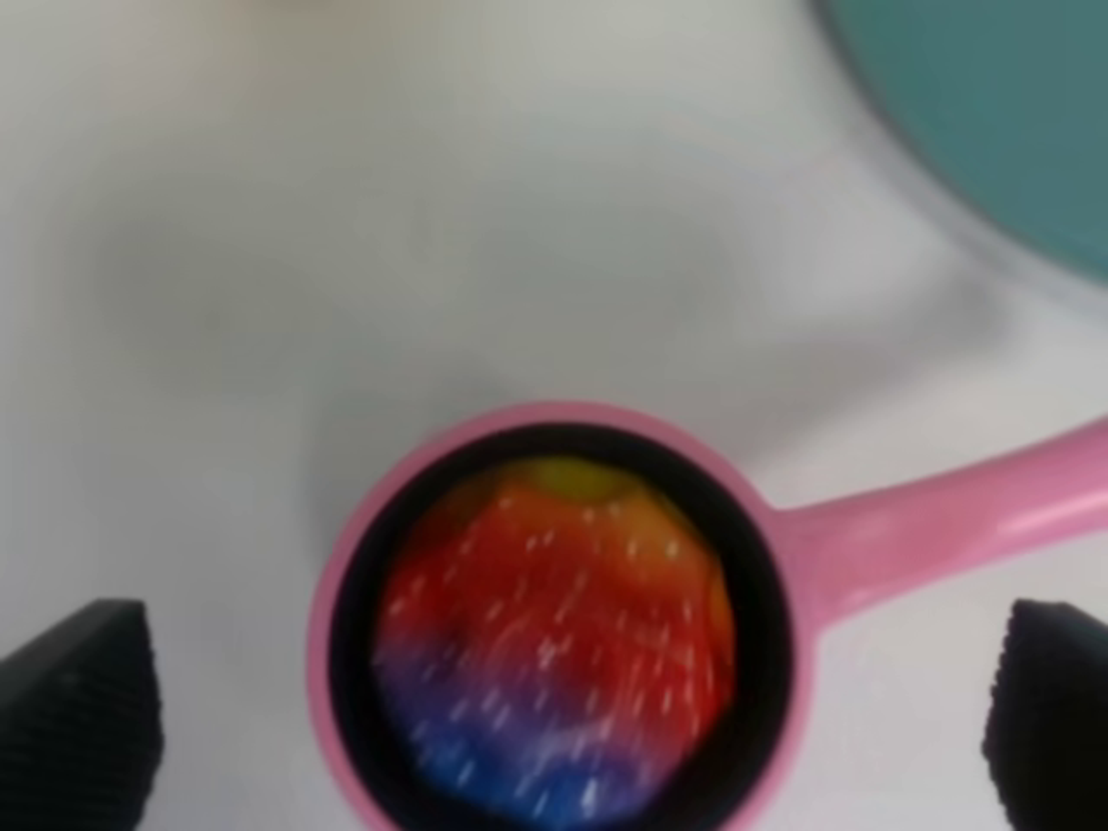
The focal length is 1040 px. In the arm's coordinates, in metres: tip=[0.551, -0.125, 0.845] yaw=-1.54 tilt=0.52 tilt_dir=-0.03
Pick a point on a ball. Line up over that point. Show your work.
Ball: at (554, 643)
Going straight down, the gripper lands at: (569, 652)
Error right in the picture ≈ -0.003 m
Error up in the picture ≈ 0.002 m
Picture right, in the arm's axes = (cos(yaw), sin(yaw)) = (cos(-1.54), sin(-1.54)) = (0.031, -1.000)
Picture up, in the arm's axes = (-sin(yaw), cos(yaw)) = (1.000, 0.031)
Move = error right × picture right + error up × picture up = -0.003 × (0.031, -1.000) + 0.002 × (1.000, 0.031) = (0.002, 0.003) m
Goal = tip + move = (0.551, -0.125) + (0.002, 0.003) = (0.553, -0.122) m
Length of the move = √(0.002² + 0.003²) = 0.004 m
Lined up to begin with (within 0.02 m)? 0.004 < 0.02, so yes
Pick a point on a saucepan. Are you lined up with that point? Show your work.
Saucepan: at (935, 539)
Going straight down, the gripper lands at: (569, 652)
Error right in the picture ≈ 0.060 m
Error up in the picture ≈ 0.018 m
Picture right, in the arm's axes = (cos(yaw), sin(yaw)) = (cos(-1.54), sin(-1.54)) = (0.031, -1.000)
Picture up, in the arm's axes = (-sin(yaw), cos(yaw)) = (1.000, 0.031)
Move = error right × picture right + error up × picture up = 0.060 × (0.031, -1.000) + 0.018 × (1.000, 0.031) = (0.020, -0.059) m
Goal = tip + move = (0.551, -0.125) + (0.020, -0.059) = (0.571, -0.184) m
Length of the move = √(0.020² + (-0.059)²) = 0.062 m
Lined up (within 0.02 m)? 0.062 ≥ 0.02, so no
